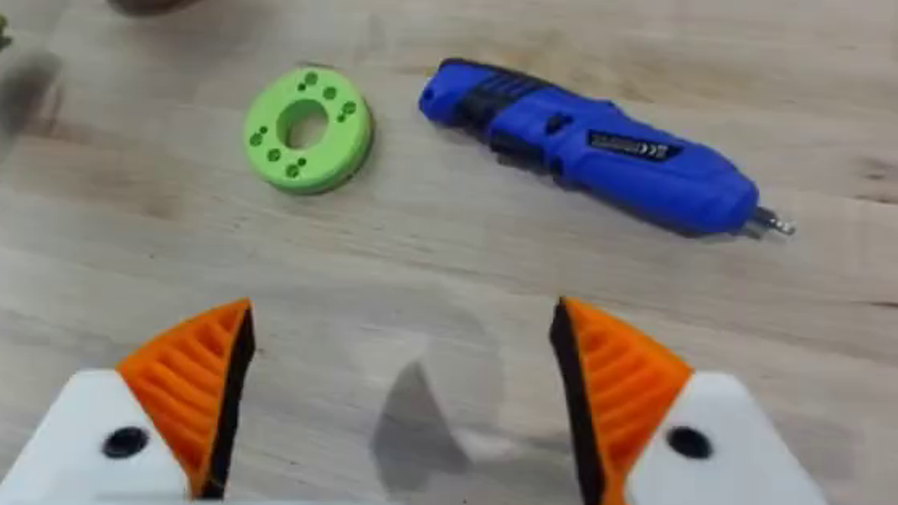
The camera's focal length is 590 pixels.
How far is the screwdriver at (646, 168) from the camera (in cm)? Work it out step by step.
Real size ≈ 23.3 cm
Endpoints: (433, 77), (794, 231)
Size in the image = √((794 - 433)² + (231 - 77)²) = 392 px
Distance = focal length × real size / size in the image = 590 × 23.3 / 392 = 35.1 cm
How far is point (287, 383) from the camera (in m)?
0.387
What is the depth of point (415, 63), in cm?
42.1
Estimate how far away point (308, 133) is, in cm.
42.0
